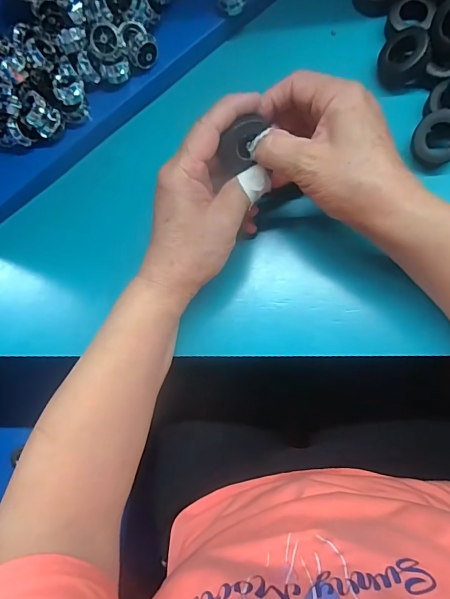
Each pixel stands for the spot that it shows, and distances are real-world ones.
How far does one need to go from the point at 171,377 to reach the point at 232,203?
340 millimetres

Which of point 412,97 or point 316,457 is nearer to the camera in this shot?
point 412,97

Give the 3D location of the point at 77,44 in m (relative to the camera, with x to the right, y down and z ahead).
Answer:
(-0.121, -0.208, 0.351)

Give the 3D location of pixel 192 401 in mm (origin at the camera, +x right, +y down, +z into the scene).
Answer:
(-47, 147, 558)

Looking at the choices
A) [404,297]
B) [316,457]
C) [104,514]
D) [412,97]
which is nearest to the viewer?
[104,514]

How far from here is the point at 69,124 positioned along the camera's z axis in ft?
1.175

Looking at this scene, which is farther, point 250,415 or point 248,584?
point 250,415

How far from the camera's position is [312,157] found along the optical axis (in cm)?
25.4

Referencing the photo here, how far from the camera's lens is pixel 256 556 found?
0.275 meters

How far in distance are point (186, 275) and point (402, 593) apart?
235 millimetres

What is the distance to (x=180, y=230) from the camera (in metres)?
0.271

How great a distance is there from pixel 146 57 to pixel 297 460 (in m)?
0.481

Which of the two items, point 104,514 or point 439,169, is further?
point 439,169

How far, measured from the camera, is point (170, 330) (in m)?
0.297

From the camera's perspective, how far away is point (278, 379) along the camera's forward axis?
560mm

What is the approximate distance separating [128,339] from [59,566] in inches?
5.78

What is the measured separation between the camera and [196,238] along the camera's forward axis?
0.901 ft

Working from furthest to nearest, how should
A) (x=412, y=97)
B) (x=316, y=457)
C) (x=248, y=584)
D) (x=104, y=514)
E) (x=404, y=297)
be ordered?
(x=316, y=457), (x=412, y=97), (x=404, y=297), (x=104, y=514), (x=248, y=584)

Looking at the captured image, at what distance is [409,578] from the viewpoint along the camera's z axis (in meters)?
0.222

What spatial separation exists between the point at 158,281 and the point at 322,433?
36.5 centimetres

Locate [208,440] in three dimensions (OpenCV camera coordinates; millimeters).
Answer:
(-23, 197, 539)

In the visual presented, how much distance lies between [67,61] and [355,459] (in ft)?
1.731

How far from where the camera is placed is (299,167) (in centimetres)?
25.6
